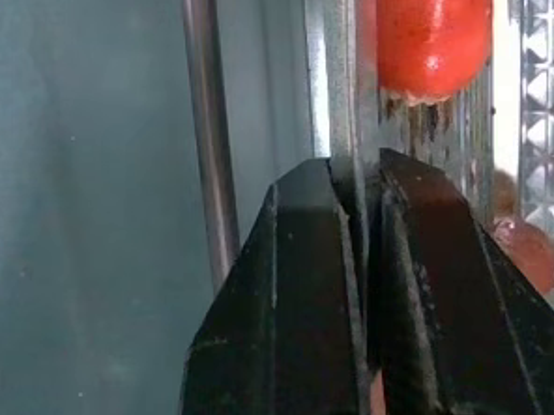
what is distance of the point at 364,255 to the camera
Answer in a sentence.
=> Its depth is about 3.3 inches.
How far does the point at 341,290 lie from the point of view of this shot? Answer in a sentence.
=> I'd estimate 2.7 inches.
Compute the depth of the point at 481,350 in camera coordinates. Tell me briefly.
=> Approximately 2.5 inches.
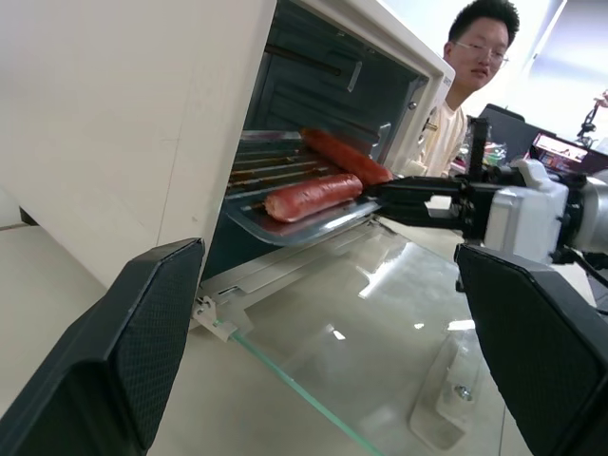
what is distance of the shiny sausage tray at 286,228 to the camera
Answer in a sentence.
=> Its depth is about 8.2 inches.
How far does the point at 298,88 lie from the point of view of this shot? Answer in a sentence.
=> I'd estimate 16.5 inches.
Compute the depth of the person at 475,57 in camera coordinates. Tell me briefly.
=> Approximately 37.2 inches.
